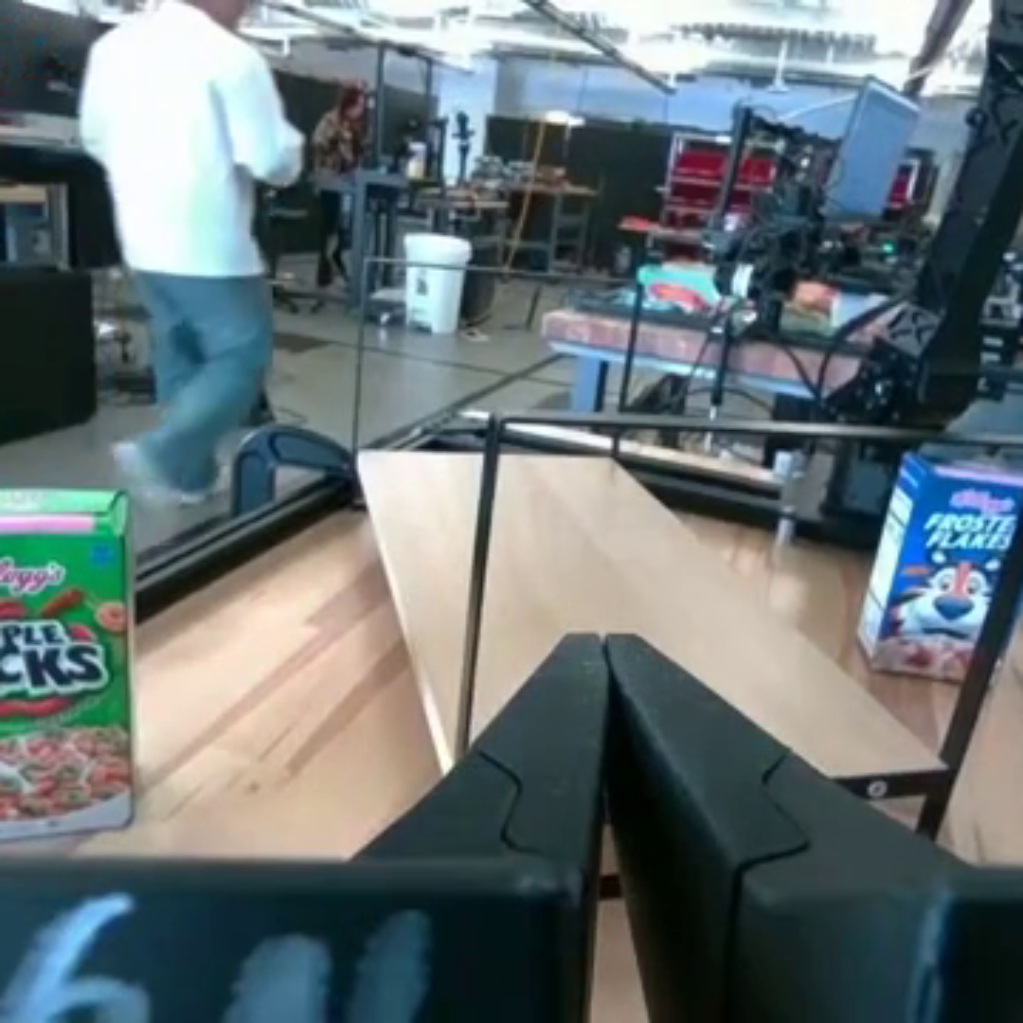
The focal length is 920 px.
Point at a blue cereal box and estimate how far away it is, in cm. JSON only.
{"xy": [956, 501], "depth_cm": 50.1}
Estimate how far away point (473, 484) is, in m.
0.62
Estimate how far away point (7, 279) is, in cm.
324.4
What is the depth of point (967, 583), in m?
0.52
